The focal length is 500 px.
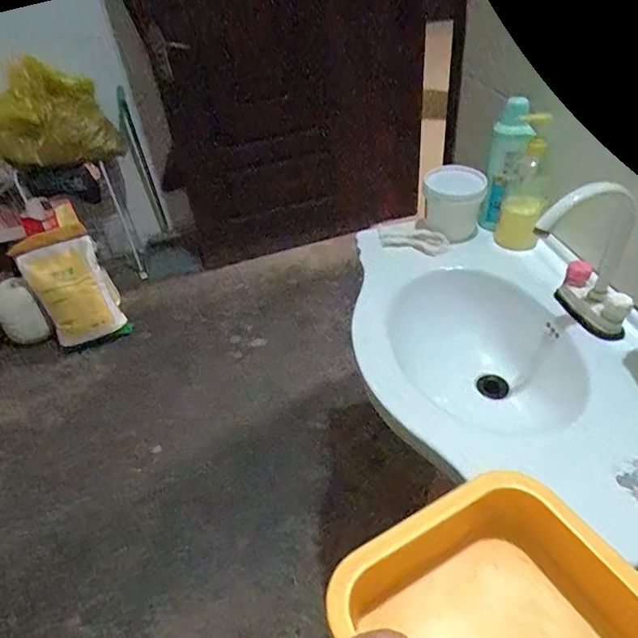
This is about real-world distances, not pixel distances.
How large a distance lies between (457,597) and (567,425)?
44.4 centimetres

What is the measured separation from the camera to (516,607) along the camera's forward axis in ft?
1.27

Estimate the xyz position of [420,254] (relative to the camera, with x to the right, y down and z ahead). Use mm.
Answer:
(216, -137, 1073)

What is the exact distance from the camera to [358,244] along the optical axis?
1092 mm

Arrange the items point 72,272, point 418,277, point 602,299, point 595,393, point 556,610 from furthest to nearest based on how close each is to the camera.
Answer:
point 418,277 > point 602,299 > point 595,393 > point 556,610 > point 72,272

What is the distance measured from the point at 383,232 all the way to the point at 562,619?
33.72 inches

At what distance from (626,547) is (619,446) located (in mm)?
147

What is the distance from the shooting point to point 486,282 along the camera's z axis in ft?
3.37

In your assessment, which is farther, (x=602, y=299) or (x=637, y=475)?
(x=602, y=299)

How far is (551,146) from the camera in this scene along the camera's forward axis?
3.099ft

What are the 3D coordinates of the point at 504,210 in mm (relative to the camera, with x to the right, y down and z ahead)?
(378, -221, 1027)

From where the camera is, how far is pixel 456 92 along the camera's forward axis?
131.7cm

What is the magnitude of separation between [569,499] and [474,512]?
342 millimetres

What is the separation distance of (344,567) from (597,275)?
729 mm

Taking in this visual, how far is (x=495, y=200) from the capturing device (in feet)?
3.47

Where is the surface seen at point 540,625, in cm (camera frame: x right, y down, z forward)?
(16.6, 23.0, 37.9)

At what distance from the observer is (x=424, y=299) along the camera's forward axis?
985 mm

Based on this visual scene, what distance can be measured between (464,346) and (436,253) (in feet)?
0.70

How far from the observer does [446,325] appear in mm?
1001

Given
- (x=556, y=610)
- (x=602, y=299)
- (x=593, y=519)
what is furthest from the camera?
(x=602, y=299)

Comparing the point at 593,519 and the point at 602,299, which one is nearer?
the point at 593,519

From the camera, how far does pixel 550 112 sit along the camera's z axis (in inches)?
36.22

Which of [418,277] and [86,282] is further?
[418,277]
